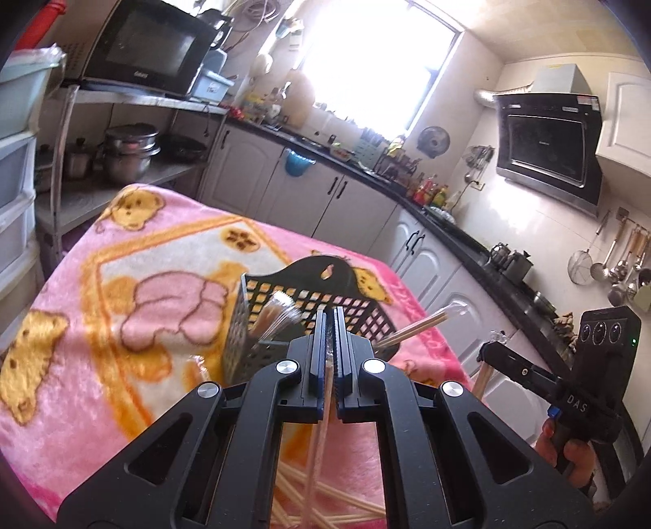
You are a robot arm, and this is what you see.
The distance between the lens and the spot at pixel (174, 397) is 0.194 m.
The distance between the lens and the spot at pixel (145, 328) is 0.230 m.
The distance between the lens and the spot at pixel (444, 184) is 2.024 m.
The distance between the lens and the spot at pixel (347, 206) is 1.593 m.
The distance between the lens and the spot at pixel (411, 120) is 1.912 m.
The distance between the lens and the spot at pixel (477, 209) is 1.584 m.
